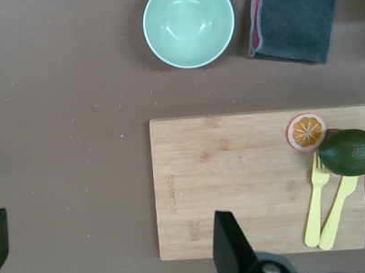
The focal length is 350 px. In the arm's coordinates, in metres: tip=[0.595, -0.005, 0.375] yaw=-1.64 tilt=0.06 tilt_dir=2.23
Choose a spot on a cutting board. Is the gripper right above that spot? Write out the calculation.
Cutting board: at (235, 181)
Going straight down, the gripper lands at: (139, 92)
Offset right in the image ~ 0.147 m
Offset up in the image ~ -0.137 m
Image right, in the arm's axes = (cos(yaw), sin(yaw)) = (cos(-1.64), sin(-1.64)) = (-0.069, -0.998)
Image up, in the arm's axes = (-sin(yaw), cos(yaw)) = (0.998, -0.069)
Move = offset right * image right + offset up * image up = 0.147 * (-0.069, -0.998) + (-0.137) * (0.998, -0.069) = (-0.147, -0.137) m
New position = tip + move = (0.595, -0.005) + (-0.147, -0.137) = (0.448, -0.142) m
Distance to move = sqrt((-0.147)**2 + (-0.137)**2) = 0.201 m
Lined up (within 0.02 m)? 0.201 >= 0.02, so no
